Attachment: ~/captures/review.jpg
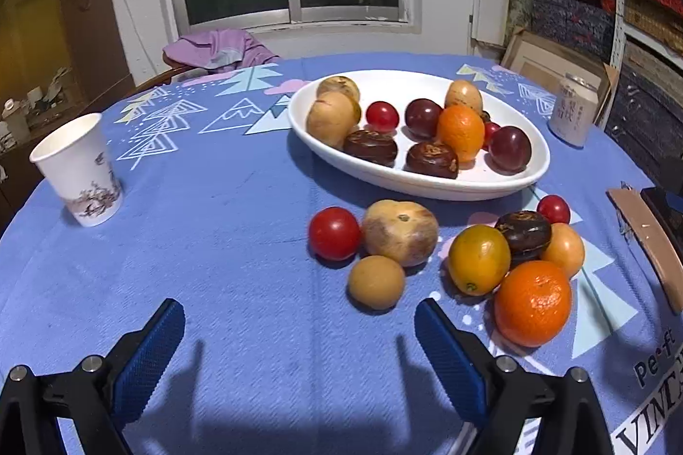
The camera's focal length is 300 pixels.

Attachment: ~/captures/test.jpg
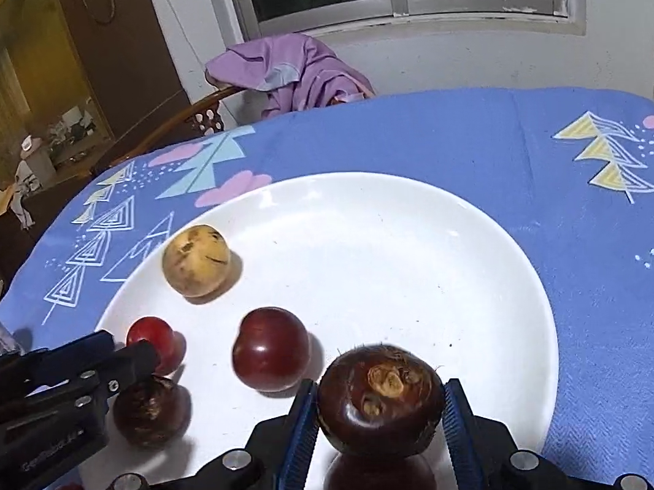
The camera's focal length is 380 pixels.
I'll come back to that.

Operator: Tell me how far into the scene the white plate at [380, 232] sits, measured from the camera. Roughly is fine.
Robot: ~9 inches
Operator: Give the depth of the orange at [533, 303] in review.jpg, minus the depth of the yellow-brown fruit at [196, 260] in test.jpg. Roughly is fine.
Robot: -4 inches
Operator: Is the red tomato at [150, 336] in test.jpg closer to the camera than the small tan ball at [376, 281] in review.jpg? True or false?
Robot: False
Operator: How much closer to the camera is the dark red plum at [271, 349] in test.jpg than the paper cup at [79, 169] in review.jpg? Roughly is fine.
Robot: 1 inch
